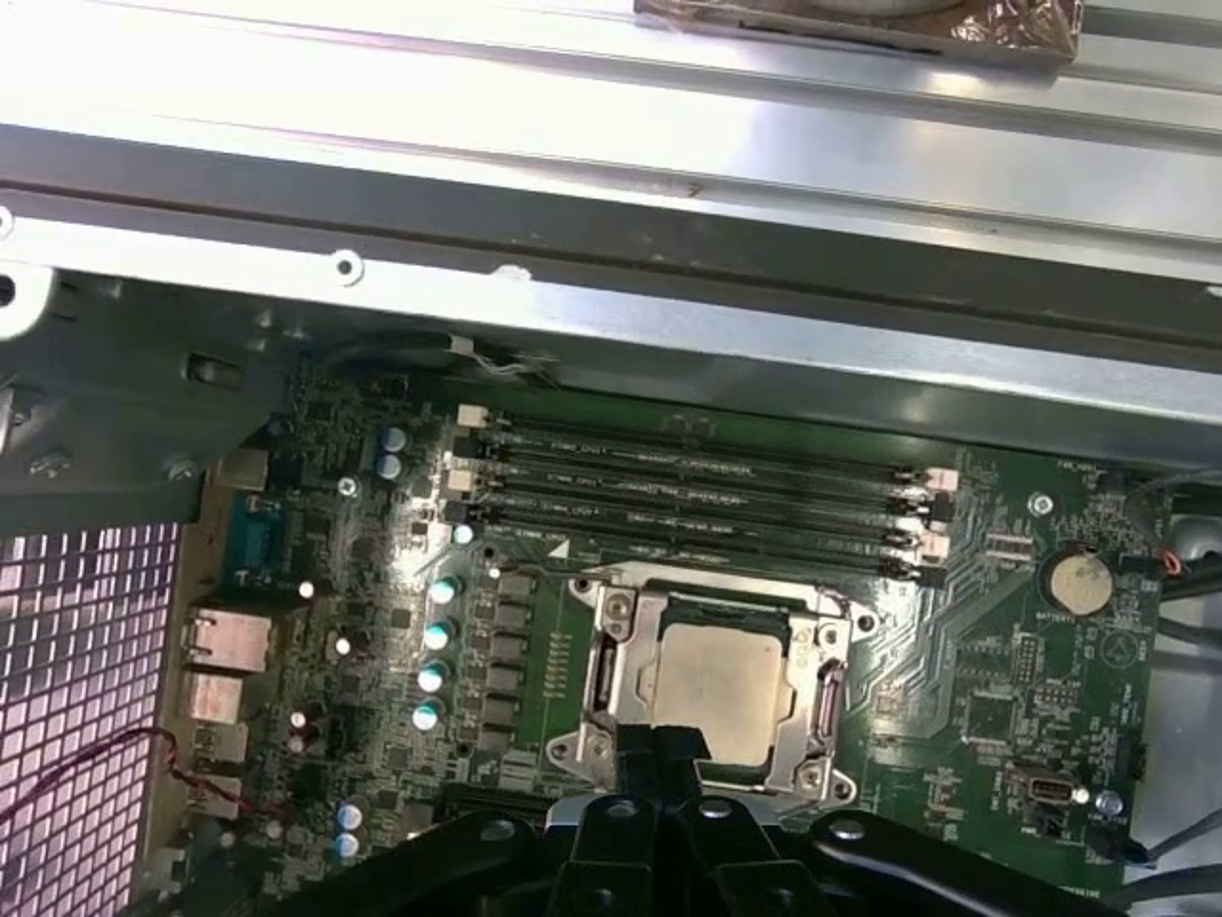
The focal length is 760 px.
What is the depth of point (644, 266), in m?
0.104
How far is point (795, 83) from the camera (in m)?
0.282
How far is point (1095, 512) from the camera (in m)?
0.254
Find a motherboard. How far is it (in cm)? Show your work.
Location: (482, 574)
Edge pixels: (188, 639), (1152, 639)
Apparent size = 1152 - 188 = 964 px
Physical size ≈ 31.4 cm
Depth = focal length × physical size / apparent size = 760 × 31.4 / 964 = 24.8 cm
